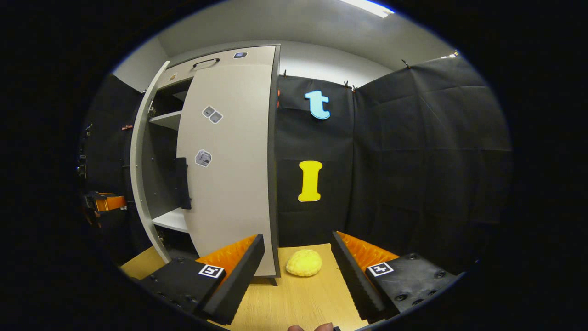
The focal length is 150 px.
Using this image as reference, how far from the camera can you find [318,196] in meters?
1.005

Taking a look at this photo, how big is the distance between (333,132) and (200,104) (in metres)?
0.897

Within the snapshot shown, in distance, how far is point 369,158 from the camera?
35.66 inches

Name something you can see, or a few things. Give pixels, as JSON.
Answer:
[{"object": "wooden table", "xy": [303, 299]}]

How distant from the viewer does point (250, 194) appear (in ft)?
1.142

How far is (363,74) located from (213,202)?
1702 mm

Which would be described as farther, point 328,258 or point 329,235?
point 329,235

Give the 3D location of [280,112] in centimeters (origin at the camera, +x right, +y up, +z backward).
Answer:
(-9.8, 43.9, -93.5)

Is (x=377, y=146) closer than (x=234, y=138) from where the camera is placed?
No

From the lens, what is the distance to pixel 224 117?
1.061ft

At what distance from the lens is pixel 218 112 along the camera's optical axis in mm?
319

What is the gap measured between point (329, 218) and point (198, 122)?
1.049 m

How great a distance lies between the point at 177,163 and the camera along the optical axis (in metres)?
0.267

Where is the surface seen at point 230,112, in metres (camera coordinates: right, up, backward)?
(-0.163, 0.163, -0.326)

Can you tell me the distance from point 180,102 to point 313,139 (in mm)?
863

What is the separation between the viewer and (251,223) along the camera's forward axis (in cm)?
35.2

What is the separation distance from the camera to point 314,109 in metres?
0.975

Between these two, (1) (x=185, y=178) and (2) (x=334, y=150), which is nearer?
(1) (x=185, y=178)
